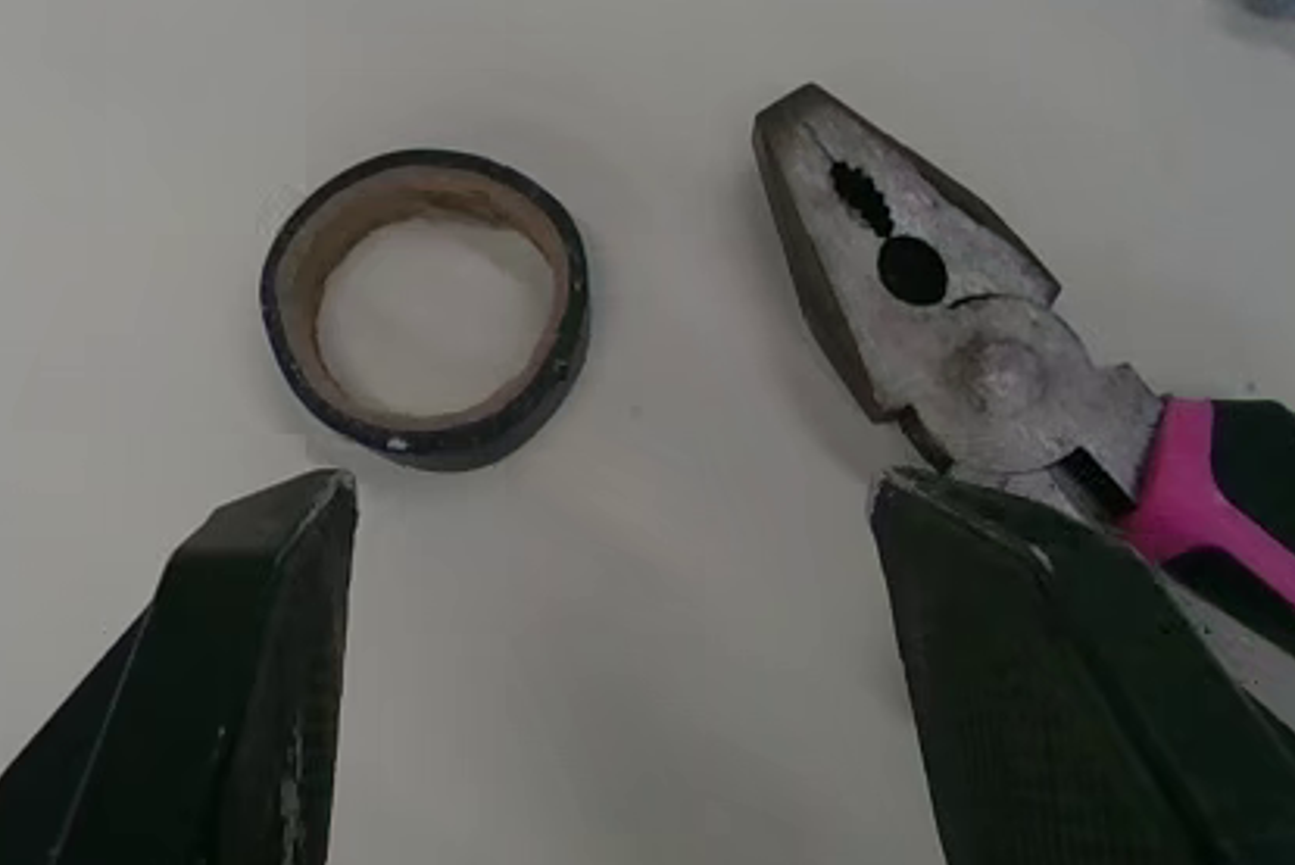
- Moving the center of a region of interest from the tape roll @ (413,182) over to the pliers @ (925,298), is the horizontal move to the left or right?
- Right.
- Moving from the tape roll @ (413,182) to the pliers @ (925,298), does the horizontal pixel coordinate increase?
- Yes.
